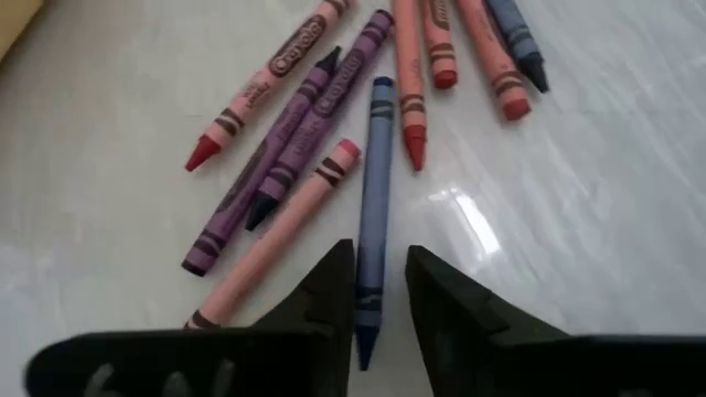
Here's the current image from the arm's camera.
Q: Give an estimate of the overall length of the blue crayon at column 375, row 210.
Options: 177 mm | 26 mm | 49 mm | 93 mm
A: 93 mm
Q: Let me know the depth of the blue crayon at column 375, row 210.
Options: 110 mm | 57 mm
A: 110 mm
Q: Range to the pink crayon at column 276, row 238?
Options: 110 mm | 59 mm
A: 110 mm
Q: Judging from the image, how far is the blue crayon at column 375, row 210 from the pink crayon at column 276, row 238?
A: 32 mm
